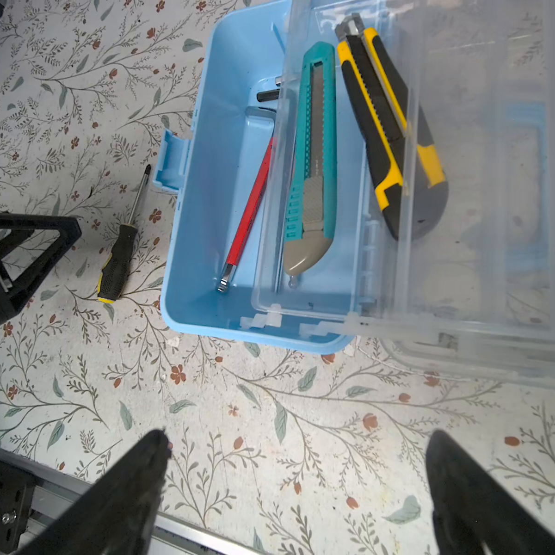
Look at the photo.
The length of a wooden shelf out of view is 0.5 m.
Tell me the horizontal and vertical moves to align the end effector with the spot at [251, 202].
Left: 42 millimeters, up: 5 millimeters.
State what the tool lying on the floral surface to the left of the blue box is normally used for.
It is normally used for turning screws.
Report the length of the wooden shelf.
The wooden shelf is 0.5 m long.
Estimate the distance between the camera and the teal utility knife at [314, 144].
210 millimeters.
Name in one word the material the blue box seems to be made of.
Plastic
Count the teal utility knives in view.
There is one teal utility knife.
